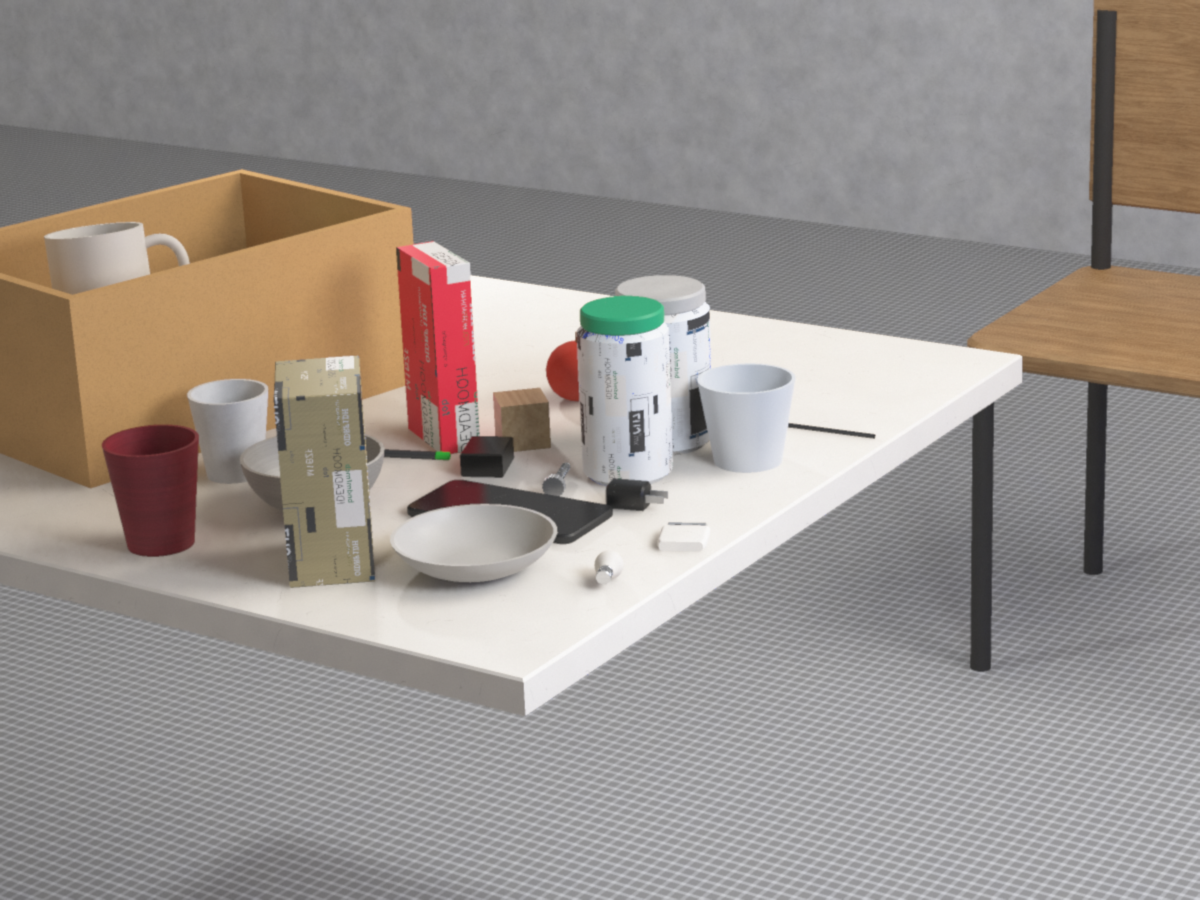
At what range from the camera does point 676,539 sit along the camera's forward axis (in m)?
2.044

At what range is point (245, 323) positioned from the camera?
7.594 feet

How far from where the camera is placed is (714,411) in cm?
219.0

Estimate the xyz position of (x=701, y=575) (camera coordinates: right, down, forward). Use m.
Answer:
(0.079, 0.098, 2.020)

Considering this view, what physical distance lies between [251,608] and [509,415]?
38.2cm

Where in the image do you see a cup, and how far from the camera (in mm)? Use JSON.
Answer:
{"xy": [155, 486], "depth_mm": 2049}

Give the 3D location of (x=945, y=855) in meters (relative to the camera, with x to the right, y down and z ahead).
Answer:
(0.400, 0.469, 2.992)

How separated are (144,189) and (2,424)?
13.161ft

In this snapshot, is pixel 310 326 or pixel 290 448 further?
pixel 310 326

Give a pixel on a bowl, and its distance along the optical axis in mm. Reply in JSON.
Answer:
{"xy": [474, 541], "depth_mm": 2064}

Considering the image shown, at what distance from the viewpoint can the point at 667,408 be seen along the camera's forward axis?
217.7 cm

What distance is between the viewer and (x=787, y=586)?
12.346ft

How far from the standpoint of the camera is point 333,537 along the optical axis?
1993 millimetres

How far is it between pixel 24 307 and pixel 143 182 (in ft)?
13.635

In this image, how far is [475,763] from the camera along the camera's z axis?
3263mm

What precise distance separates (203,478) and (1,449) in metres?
0.212

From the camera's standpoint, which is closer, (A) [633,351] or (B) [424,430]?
(A) [633,351]

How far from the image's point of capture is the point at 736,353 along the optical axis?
2.522 meters

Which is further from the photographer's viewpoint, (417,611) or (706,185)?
(706,185)
